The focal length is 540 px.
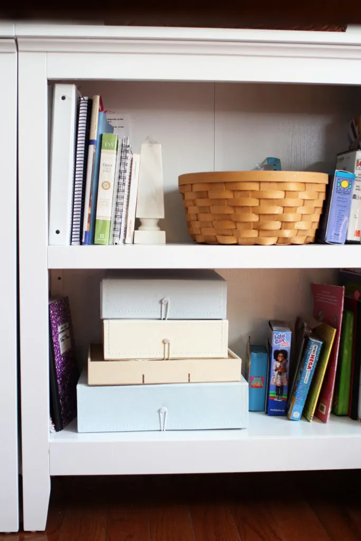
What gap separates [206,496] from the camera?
1.35 metres

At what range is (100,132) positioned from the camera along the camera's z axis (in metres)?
1.20

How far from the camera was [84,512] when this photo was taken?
1.27 m

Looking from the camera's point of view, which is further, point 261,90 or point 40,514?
point 261,90

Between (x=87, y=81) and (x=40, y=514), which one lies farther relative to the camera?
(x=87, y=81)

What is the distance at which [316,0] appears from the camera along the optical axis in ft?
4.32

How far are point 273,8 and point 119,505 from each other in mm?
1281

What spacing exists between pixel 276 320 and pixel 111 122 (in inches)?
27.7

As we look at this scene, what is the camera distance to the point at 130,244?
125cm

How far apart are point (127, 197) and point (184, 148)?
31cm

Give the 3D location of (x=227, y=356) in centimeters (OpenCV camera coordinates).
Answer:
(11, 20, 128)

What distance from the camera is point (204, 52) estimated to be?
113 centimetres

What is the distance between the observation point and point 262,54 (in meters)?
1.14

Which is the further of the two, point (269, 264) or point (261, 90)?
point (261, 90)

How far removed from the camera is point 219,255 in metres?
1.19

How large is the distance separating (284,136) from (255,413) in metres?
0.75

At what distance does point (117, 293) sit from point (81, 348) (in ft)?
1.12

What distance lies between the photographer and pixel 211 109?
4.81ft

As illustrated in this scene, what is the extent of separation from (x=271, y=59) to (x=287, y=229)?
0.36 m

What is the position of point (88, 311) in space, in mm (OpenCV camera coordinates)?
(-254, 114, 1495)

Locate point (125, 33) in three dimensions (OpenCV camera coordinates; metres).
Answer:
(-0.11, -0.48, 1.09)
